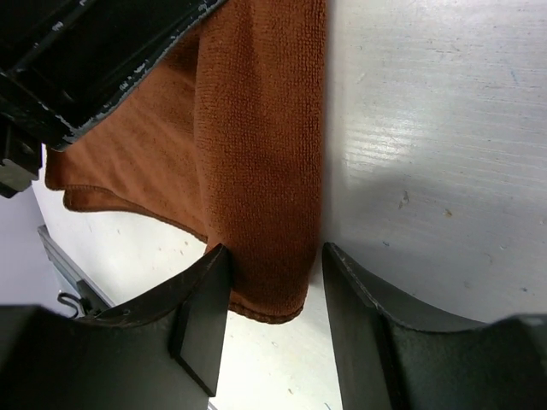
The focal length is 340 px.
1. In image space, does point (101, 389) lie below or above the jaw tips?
Below
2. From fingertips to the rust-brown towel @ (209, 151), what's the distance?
Approximately 51 millimetres
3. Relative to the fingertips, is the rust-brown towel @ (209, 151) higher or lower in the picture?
Higher
